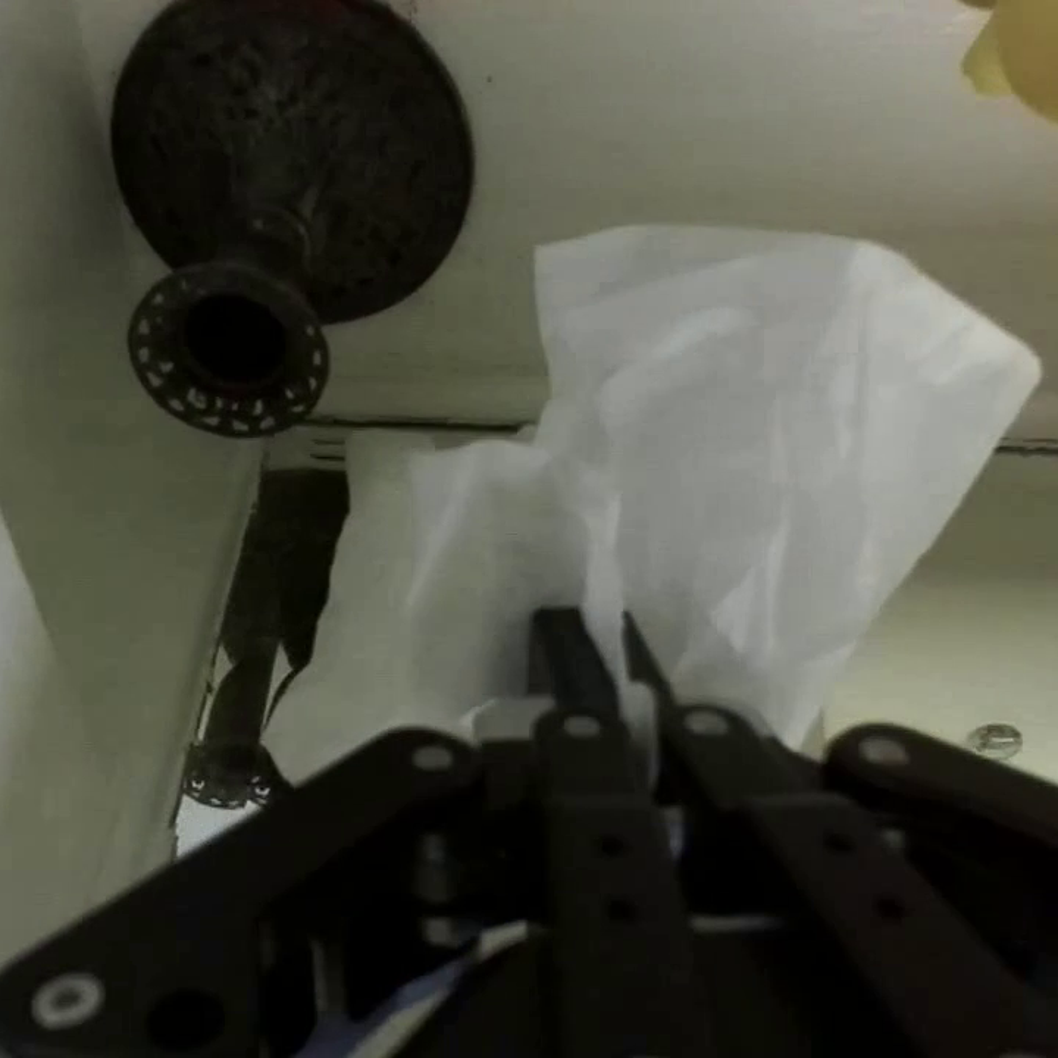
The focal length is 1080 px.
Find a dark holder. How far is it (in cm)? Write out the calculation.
Pixel: (293, 144)
Edge pixels: (134, 218), (463, 218)
Size in the image = 463 - 134 = 329 px
True size: about 9.1 cm
Distance from the camera = focal length * true size / size in the image = 1080 * 9.1 / 329 = 29.9 cm
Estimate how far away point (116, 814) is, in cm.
22.9
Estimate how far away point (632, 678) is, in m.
0.141
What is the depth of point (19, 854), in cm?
18.3
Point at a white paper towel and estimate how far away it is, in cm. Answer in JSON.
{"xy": [789, 394], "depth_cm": 16.3}
